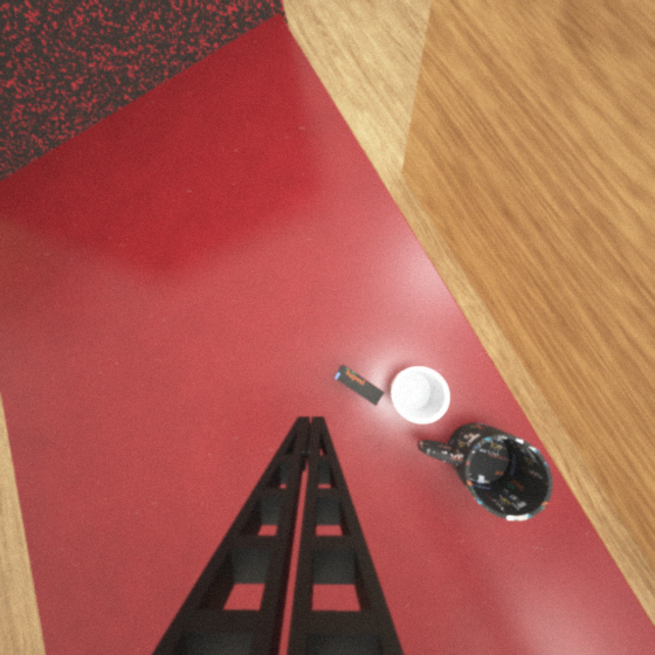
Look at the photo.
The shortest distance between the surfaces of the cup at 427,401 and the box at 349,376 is 8 millimeters.
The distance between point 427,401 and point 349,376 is 103 millimeters.
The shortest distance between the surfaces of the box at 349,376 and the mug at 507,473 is 61 millimeters.
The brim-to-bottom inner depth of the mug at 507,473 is 65 millimeters.
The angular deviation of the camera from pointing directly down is 12 deg.
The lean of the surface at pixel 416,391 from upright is 90 deg.
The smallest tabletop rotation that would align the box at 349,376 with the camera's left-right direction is 33 deg.
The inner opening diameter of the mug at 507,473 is 69 millimeters.
